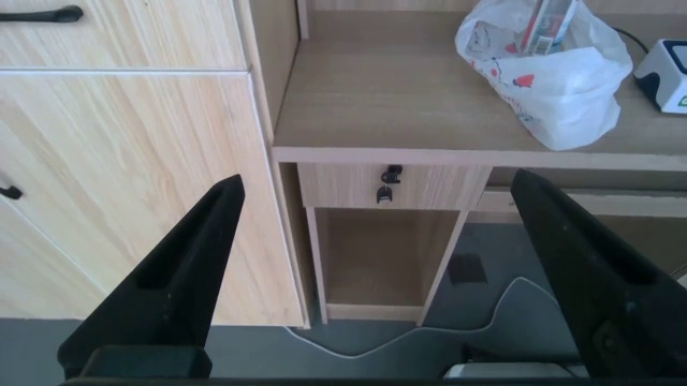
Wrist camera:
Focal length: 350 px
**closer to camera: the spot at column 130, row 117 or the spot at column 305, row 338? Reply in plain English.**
Of the spot at column 305, row 338 and the spot at column 130, row 117, the one nearer the lens is the spot at column 130, row 117.

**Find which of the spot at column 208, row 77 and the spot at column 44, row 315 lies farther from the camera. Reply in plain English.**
In terms of distance to the camera, between the spot at column 208, row 77 and the spot at column 44, row 315 the larger belongs to the spot at column 44, row 315.

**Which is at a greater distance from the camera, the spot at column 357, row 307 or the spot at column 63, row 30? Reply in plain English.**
Depth comparison of the spot at column 357, row 307 and the spot at column 63, row 30: the farther is the spot at column 357, row 307.

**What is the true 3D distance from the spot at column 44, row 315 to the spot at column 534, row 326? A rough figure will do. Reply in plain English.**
A string stretched from the spot at column 44, row 315 to the spot at column 534, row 326 would measure 146 centimetres.

